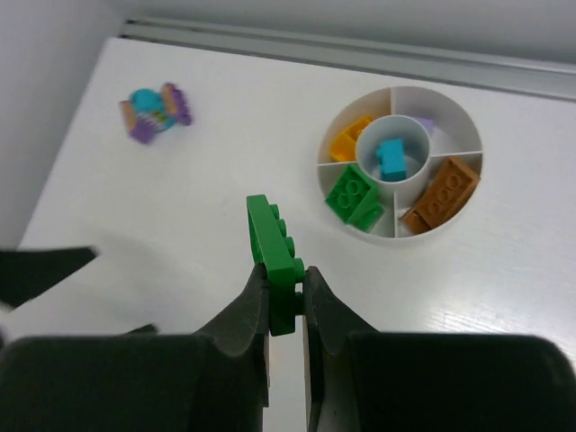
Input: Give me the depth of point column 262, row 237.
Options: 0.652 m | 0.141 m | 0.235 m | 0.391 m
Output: 0.141 m
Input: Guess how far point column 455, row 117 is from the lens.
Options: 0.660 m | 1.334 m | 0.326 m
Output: 0.326 m
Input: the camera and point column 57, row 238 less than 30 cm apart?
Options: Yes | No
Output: No
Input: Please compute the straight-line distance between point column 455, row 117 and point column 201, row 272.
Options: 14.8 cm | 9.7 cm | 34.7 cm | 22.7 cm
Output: 34.7 cm
